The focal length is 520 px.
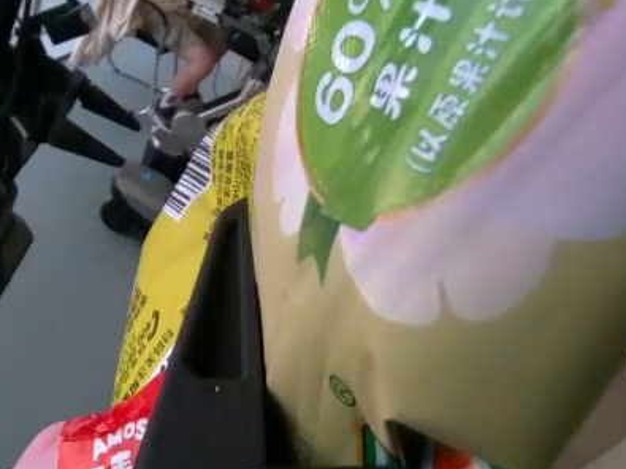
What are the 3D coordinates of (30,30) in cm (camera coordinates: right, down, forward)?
(-32.7, -23.8, 55.4)

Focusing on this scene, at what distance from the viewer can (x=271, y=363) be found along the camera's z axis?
75mm

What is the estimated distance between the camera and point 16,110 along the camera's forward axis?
0.582 meters

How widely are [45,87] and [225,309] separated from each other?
0.625 metres

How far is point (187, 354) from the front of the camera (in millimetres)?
76

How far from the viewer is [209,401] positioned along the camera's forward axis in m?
0.069

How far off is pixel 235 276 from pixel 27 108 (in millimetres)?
626

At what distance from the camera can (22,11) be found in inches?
21.48

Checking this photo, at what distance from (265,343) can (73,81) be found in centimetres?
63.5

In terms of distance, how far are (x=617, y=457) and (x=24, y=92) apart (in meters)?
0.982

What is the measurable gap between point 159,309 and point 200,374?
0.126 feet

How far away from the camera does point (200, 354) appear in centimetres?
7.7

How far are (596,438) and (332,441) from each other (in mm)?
924

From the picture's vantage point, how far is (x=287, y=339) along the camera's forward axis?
73 millimetres

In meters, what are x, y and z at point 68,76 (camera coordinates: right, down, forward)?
(-0.298, -0.194, 0.590)

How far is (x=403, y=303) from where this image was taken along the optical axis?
61mm

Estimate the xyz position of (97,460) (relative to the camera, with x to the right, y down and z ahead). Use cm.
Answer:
(-3.6, 3.7, 7.9)

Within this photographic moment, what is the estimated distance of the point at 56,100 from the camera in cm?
59.4
